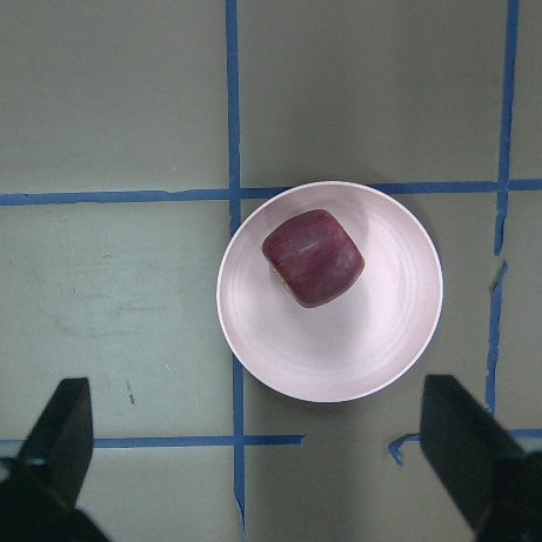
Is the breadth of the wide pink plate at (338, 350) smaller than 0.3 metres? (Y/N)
Y
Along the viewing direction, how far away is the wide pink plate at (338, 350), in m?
around 0.506 metres
